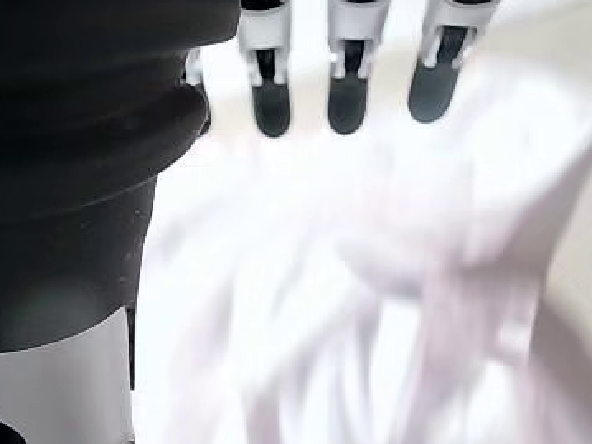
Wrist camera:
1. What's the camera's distance to the surface at [28, 405]? Use centimeters.
7.2 centimeters.
2. What's the camera's distance to the surface at [4, 428]? Use centimeters.
7.4 centimeters.
3. What's the camera's distance to the surface at [126, 337]? Use centimeters.
8.0 centimeters.
4. What's the camera's distance to the surface at [65, 393]? Use centimeters.
7.4 centimeters.
